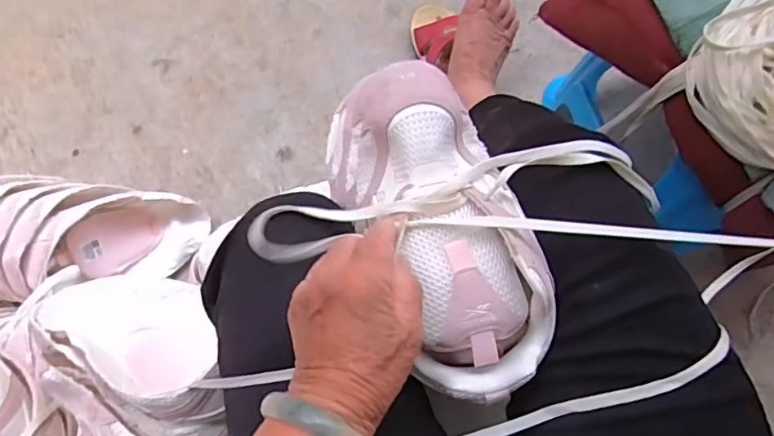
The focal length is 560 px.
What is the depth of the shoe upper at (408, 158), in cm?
39.7
